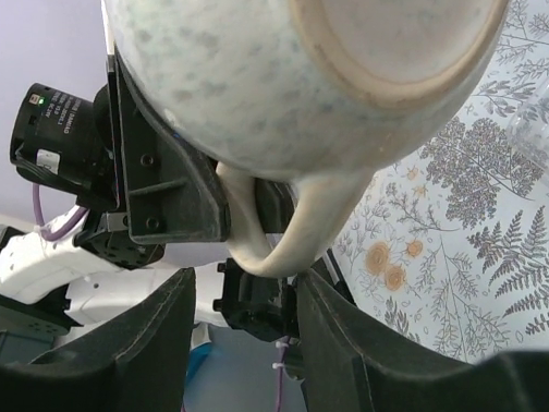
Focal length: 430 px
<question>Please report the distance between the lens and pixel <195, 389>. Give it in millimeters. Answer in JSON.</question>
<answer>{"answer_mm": 834}</answer>
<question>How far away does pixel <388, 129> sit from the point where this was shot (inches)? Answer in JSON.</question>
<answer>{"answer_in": 3.5}</answer>
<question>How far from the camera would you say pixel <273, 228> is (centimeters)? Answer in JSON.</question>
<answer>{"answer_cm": 14.6}</answer>
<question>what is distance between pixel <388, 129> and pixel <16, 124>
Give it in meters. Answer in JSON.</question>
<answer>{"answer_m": 0.244}</answer>
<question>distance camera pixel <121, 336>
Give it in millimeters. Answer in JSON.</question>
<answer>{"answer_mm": 84}</answer>
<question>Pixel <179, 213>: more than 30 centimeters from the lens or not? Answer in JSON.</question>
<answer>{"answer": false}</answer>
